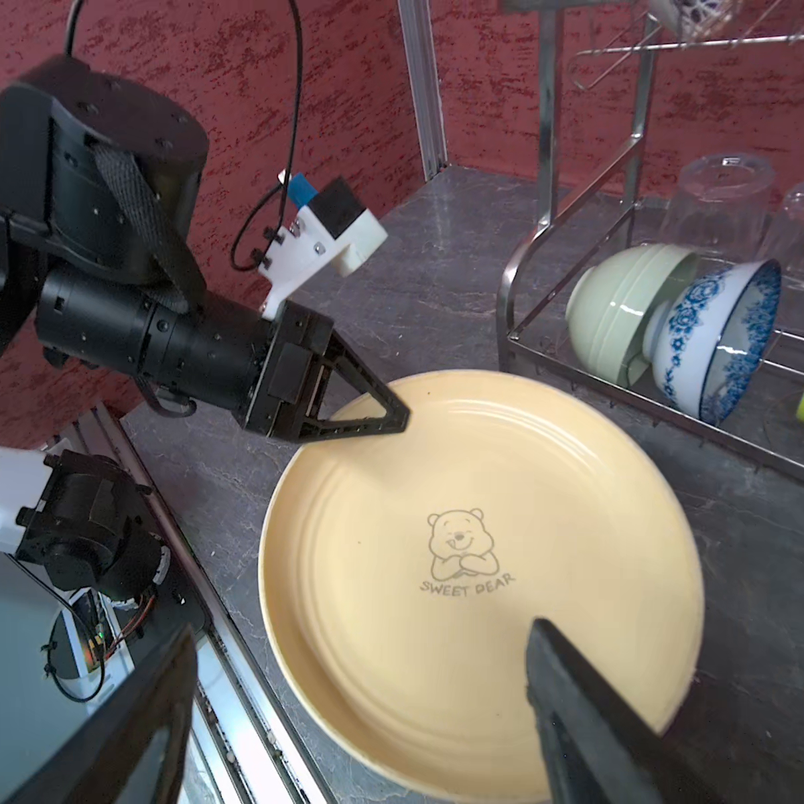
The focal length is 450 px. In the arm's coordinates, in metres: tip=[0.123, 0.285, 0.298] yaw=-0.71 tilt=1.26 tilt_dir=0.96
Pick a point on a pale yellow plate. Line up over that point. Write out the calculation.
Pale yellow plate: at (467, 526)
Spot straight below the gripper: (448, 752)
Error right in the picture ≈ 0.024 m
Error up in the picture ≈ 0.093 m
Picture right, in the arm's axes = (cos(yaw), sin(yaw)) = (cos(-0.71), sin(-0.71)) = (0.758, -0.652)
Picture up, in the arm's axes = (-sin(yaw), cos(yaw)) = (0.652, 0.758)
Move = error right * picture right + error up * picture up = 0.024 * (0.758, -0.652) + 0.093 * (0.652, 0.758) = (0.079, 0.055) m
Goal = tip + move = (0.123, 0.285) + (0.079, 0.055) = (0.202, 0.340) m
Distance to move = sqrt(0.079^2 + 0.055^2) = 0.096 m
Lined up before the move (within 0.02 m)? 0.096 >= 0.02, so no
